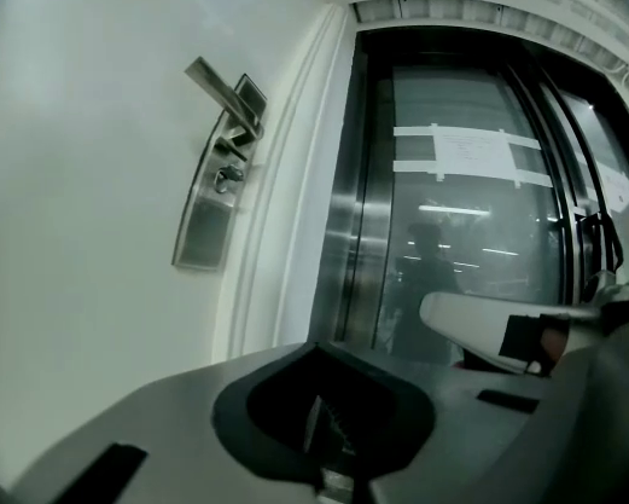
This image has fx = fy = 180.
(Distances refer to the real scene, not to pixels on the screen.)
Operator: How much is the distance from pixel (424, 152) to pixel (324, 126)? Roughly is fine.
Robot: about 0.41 m
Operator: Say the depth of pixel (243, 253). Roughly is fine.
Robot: about 0.26 m
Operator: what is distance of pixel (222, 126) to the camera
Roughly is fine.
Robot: about 0.21 m
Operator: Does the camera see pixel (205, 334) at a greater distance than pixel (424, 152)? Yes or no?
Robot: no
